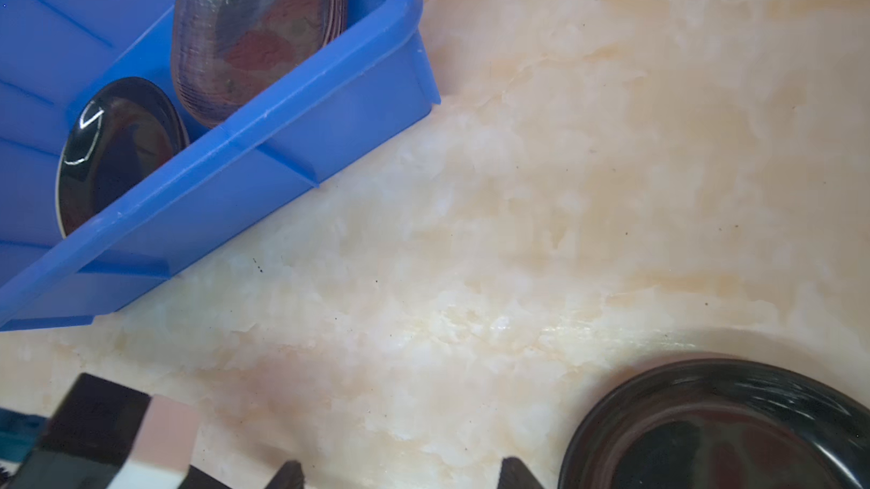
As seen in the photo, from the gripper the blue plastic bin near (35, 35) is off to the left.
Horizontally in the image, the black plate near (736, 481) is, relative to the blue plastic bin near (35, 35), to the right.
For the black plate near (736, 481) versus the blue plastic bin near (35, 35) in the camera frame, the vertical direction is down.
toward the black plate near (736, 481), the camera-relative depth direction for the blue plastic bin near (35, 35): closer
